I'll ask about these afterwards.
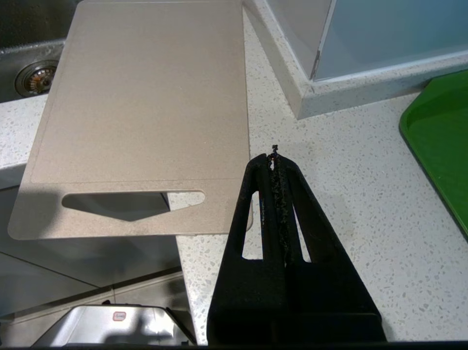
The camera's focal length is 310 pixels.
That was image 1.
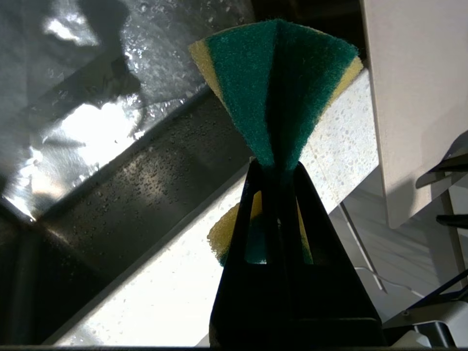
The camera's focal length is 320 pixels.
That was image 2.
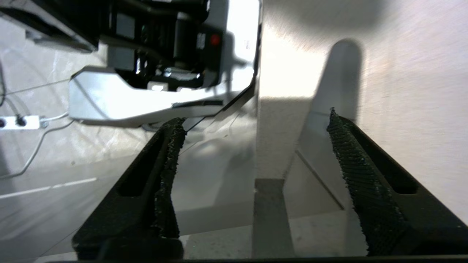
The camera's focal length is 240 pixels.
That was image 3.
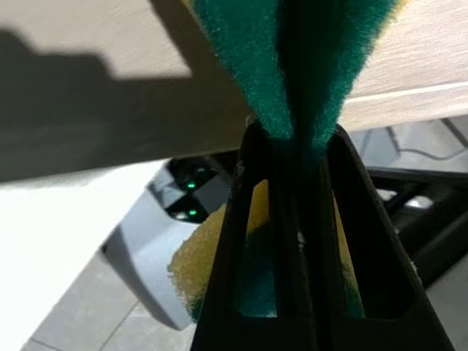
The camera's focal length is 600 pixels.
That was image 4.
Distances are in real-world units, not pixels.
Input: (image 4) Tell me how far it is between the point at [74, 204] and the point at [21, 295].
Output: 0.055m
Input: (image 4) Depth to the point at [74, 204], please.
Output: 0.298m
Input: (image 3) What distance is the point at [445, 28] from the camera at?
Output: 0.098m
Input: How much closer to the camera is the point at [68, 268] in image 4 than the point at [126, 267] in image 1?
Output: 0.514m
